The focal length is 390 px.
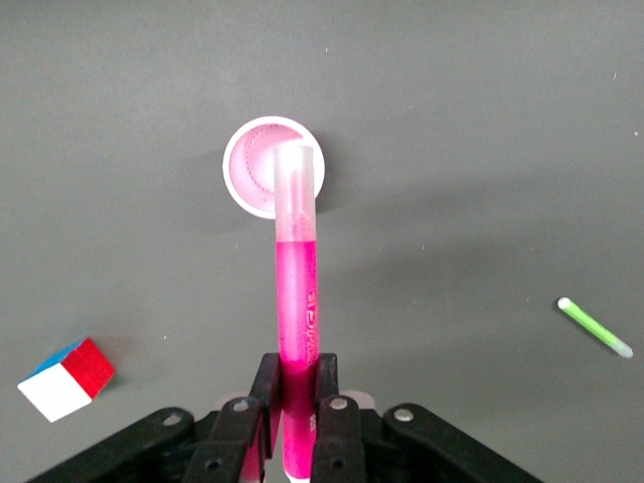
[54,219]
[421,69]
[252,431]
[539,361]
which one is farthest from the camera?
[539,361]

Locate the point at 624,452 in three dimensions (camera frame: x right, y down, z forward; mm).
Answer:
(449, 310, 582)

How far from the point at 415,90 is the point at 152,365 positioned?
471mm

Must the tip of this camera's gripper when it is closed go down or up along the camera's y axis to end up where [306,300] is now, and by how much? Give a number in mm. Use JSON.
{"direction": "up", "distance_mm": 42}

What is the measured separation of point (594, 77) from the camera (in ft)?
1.40

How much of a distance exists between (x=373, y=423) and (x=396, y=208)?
1.200 feet

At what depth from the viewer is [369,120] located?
431 mm

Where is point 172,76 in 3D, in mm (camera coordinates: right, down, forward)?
(-162, -179, 410)

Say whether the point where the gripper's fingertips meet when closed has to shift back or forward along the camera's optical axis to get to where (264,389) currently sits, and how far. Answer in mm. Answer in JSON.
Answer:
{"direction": "back", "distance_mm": 32}

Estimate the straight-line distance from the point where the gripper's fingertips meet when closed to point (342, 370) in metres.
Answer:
0.38

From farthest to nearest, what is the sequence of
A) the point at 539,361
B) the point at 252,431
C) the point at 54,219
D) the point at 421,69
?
the point at 539,361 → the point at 54,219 → the point at 421,69 → the point at 252,431

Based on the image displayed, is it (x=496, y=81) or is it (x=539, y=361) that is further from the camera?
(x=539, y=361)

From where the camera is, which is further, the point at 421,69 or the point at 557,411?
the point at 557,411

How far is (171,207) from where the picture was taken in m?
0.45

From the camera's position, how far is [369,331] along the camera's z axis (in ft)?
1.67

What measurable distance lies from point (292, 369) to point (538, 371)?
1.690 feet

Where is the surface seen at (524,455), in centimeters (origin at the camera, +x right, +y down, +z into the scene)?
(29.9, 31.3, 57.8)

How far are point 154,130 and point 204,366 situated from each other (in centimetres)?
30.2

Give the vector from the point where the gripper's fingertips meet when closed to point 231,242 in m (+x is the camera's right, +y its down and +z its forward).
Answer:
(-0.101, -0.067, 0.302)

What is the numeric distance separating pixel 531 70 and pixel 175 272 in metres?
0.47

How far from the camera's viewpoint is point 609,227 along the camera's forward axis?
0.48 metres

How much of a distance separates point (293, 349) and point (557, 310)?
1.599 feet

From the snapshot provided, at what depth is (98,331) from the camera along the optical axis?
19.45 inches

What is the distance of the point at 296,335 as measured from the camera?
0.467 feet

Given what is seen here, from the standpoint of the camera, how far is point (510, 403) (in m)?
0.55

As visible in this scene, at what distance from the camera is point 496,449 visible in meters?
0.57

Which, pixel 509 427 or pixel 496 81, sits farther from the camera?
pixel 509 427
